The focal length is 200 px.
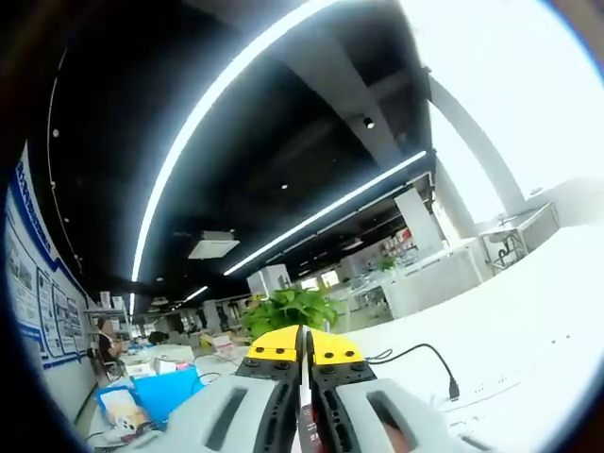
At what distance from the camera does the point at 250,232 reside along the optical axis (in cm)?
404.1

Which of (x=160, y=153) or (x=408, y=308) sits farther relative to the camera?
(x=160, y=153)

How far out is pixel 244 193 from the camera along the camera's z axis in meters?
2.981

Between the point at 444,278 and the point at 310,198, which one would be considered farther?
the point at 310,198

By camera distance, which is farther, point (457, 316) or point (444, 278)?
point (444, 278)

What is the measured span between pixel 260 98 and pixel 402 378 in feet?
7.608

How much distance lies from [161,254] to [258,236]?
2.287m

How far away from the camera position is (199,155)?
2.001 m

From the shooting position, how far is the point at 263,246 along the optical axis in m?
4.629

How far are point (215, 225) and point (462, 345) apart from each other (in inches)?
149.50

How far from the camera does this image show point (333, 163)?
3.053 metres

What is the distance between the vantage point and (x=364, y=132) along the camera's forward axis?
2.536 metres

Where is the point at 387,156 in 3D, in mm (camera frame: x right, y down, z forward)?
(1304, -1364, 3213)

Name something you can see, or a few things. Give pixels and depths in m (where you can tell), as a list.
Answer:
- sheet pack (306, 427)
- cable (454, 388)
- green plant (288, 306): 0.606 m

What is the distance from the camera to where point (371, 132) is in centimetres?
257.3

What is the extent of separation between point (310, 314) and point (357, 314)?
3.541m

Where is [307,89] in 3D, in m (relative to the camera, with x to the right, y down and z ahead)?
(-0.075, -1.549, 1.753)

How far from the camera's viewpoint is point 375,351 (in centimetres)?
54.1
